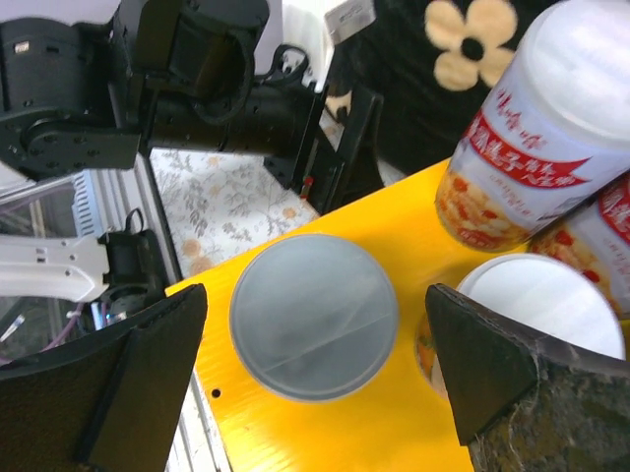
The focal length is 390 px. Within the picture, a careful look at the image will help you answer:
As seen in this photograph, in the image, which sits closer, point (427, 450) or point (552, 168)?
point (552, 168)

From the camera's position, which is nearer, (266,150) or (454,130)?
(266,150)

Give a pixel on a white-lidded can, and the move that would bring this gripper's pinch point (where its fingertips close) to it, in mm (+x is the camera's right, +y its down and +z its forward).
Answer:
[313,315], offset (-1, 11, 4)

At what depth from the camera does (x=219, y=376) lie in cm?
21.1

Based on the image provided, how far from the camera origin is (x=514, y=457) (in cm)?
8.3

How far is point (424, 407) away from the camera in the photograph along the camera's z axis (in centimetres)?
20.5

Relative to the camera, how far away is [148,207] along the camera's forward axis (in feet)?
2.051

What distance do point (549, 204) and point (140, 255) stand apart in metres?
0.442

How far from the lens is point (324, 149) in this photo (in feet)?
0.976

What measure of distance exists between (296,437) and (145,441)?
121 mm

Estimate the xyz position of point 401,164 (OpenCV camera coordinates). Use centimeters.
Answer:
(11.8, -10.8, 55.0)

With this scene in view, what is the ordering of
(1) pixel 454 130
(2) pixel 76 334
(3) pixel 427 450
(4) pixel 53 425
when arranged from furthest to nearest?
(2) pixel 76 334
(1) pixel 454 130
(3) pixel 427 450
(4) pixel 53 425

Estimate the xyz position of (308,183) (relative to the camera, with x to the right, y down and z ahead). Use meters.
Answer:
(-0.008, -0.046, 0.312)

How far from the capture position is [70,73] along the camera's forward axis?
20.8cm

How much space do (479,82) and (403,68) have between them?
0.087 metres

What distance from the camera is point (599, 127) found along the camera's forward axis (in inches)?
5.04

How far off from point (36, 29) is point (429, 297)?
250 millimetres

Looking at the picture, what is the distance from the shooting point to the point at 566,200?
0.543 ft
